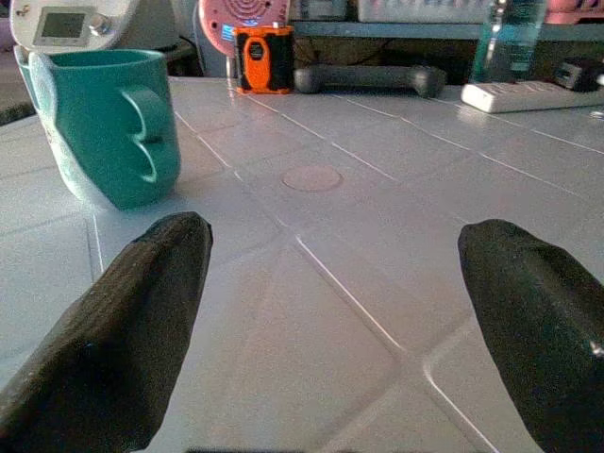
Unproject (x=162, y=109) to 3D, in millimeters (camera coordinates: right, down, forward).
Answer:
(-76, -60, 207)

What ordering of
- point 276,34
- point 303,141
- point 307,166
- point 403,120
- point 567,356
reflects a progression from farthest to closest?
1. point 276,34
2. point 403,120
3. point 303,141
4. point 307,166
5. point 567,356

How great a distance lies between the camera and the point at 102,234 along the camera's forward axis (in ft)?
0.74

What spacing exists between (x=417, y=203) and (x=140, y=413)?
0.23 metres

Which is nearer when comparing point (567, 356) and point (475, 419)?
point (567, 356)

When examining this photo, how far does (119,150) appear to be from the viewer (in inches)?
8.82

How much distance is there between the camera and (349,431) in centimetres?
12.3

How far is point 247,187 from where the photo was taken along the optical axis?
280mm

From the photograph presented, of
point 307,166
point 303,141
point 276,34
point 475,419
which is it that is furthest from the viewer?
point 276,34

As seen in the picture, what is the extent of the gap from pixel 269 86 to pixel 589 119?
0.39 meters

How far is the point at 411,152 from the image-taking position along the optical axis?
1.116 feet

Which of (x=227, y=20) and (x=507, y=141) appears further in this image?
(x=227, y=20)

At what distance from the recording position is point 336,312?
170mm

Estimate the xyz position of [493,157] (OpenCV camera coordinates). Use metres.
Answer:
(0.170, -0.055, 0.333)

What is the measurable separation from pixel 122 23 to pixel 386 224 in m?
0.69

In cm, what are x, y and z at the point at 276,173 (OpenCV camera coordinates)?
(-2.0, -3.7, 30.1)

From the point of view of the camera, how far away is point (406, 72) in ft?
1.61

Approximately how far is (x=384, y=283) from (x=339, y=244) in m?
0.04

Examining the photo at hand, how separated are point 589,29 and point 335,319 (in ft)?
1.89

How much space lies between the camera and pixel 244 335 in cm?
15.8

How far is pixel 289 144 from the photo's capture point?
358mm

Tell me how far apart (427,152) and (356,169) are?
7.9 centimetres

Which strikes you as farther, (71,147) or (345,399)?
(71,147)
